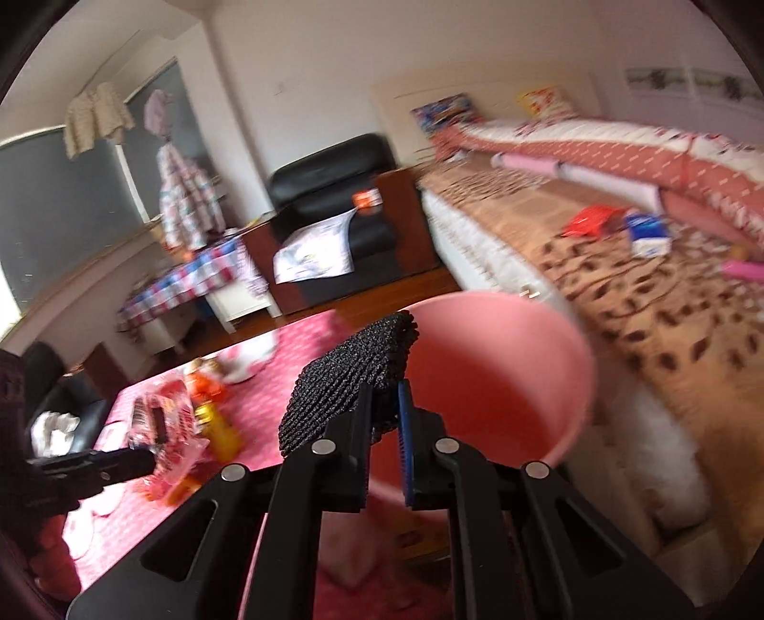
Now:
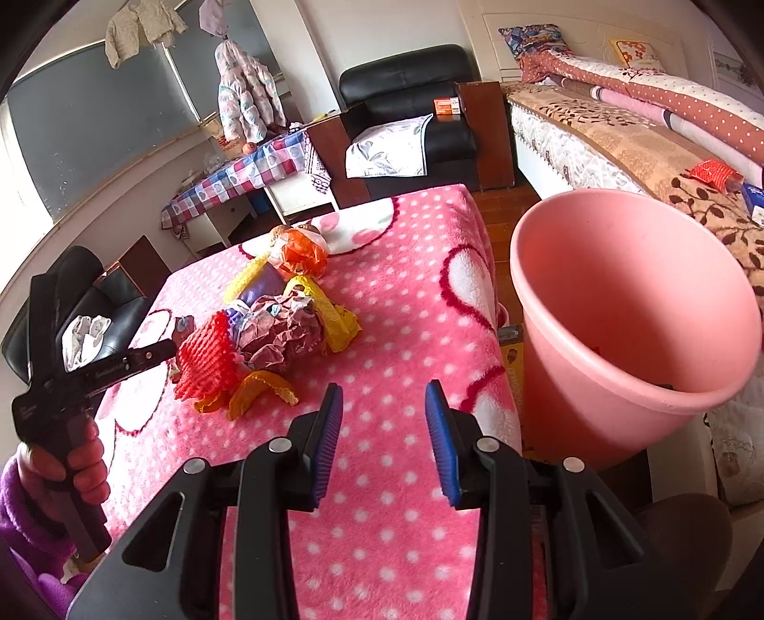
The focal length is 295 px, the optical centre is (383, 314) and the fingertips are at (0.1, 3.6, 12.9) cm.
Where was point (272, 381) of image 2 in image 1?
[190, 483]
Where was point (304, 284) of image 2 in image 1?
[207, 412]
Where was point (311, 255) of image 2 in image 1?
[210, 390]
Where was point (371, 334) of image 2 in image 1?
[248, 448]
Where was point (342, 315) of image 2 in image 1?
[228, 436]
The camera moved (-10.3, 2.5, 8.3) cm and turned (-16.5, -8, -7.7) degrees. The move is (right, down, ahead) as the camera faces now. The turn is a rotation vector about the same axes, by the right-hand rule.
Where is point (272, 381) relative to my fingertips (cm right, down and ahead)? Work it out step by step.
In image 1: (190, 483)
Lens distortion: too large to triangulate
Depth ≈ 18.9 cm
Right of the camera ≈ -7.6 cm
Down from the camera ≈ 4.6 cm
From the fingertips = (right, down, depth) − fingertips = (-7.6, 4.6, 18.9) − (0.1, 3.6, 12.9) = (-7.7, 1.0, 6.0) cm
Is that point where the fingertips would close? no
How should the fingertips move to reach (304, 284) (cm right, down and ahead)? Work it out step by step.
In image 1: (207, 412)
Lens distortion: too large to triangulate
Depth ≈ 25.4 cm
Right of the camera ≈ -7.0 cm
Down from the camera ≈ -2.7 cm
From the fingertips = (right, down, depth) − fingertips = (-7.0, -2.7, 25.4) − (0.1, 3.6, 12.9) = (-7.1, -6.3, 12.5) cm
Is that point where the fingertips would close? no
